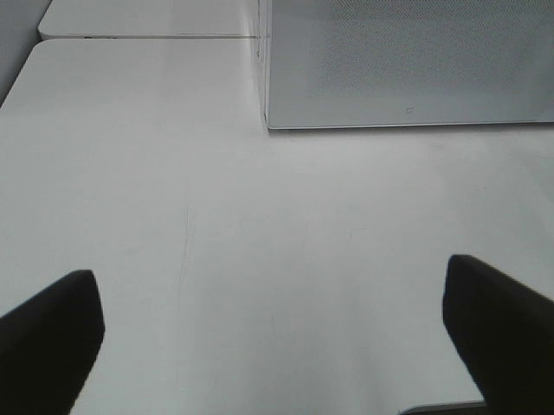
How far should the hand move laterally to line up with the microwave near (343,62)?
7.8 centimetres to the right.
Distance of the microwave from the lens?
46.2 centimetres.
